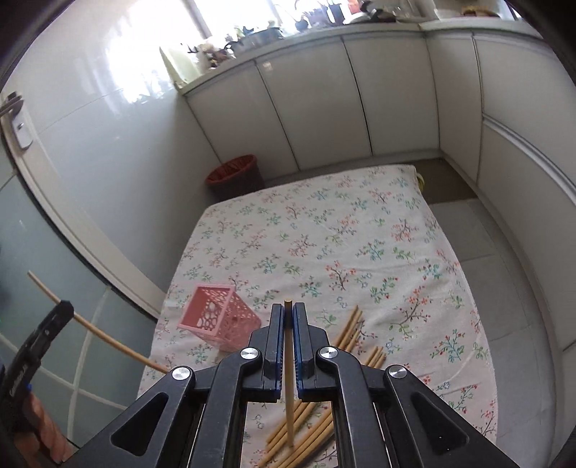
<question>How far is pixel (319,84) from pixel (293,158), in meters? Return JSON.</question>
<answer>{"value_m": 0.417}</answer>
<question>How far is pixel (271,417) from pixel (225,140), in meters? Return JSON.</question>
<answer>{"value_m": 1.155}</answer>
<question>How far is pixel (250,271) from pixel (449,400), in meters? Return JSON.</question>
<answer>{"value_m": 0.406}</answer>
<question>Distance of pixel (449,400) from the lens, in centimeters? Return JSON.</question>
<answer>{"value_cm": 17.0}</answer>
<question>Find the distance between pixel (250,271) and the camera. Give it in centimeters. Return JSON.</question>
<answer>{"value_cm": 43.6}</answer>
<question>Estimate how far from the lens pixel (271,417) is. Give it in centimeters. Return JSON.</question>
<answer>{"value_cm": 24.0}</answer>
